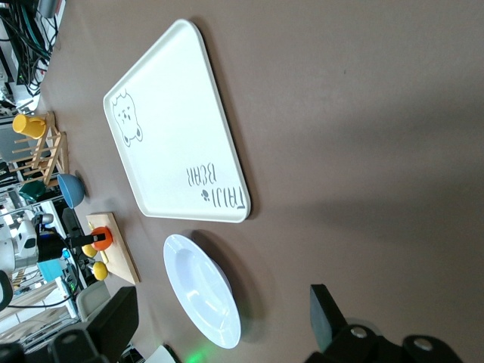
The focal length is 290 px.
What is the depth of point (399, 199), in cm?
24.0
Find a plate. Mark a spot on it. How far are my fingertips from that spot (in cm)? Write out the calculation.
Where the fingertips would meet: pixel (224, 289), depth: about 16.4 cm
Plate: pixel (199, 283), depth: about 56.7 cm
Forward = object depth - fingertip depth = 56.7 - 16.4 = 40.3 cm
Right of the fingertips: about -7.6 cm
Down from the fingertips: about 13.5 cm
Straight-line distance = sqrt(forward^2 + right^2 + down^2) = sqrt(40.3^2 + (-7.6)^2 + 13.5^2) = 43.2 cm
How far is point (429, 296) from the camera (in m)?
0.247
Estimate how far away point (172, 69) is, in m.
0.408
